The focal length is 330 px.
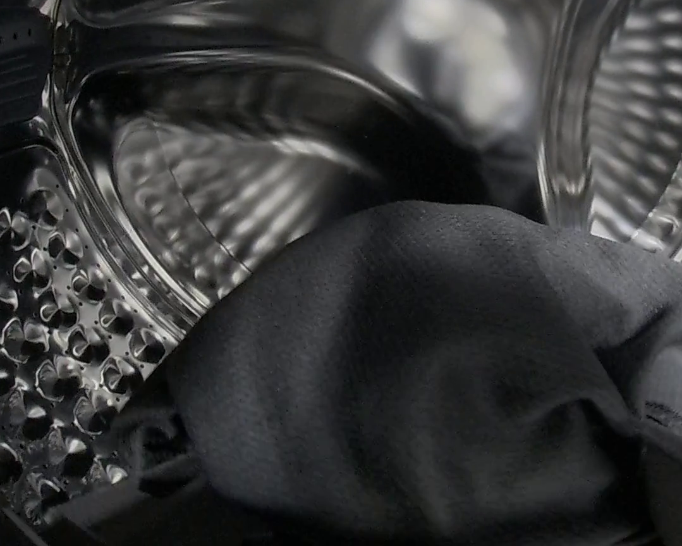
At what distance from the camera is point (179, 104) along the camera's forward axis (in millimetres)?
170

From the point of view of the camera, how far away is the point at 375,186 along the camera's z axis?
0.546ft

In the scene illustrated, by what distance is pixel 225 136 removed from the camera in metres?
0.176

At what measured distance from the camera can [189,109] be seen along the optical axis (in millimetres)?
171

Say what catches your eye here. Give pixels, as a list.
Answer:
- dark garment (447,363)

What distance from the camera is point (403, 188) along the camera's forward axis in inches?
6.27
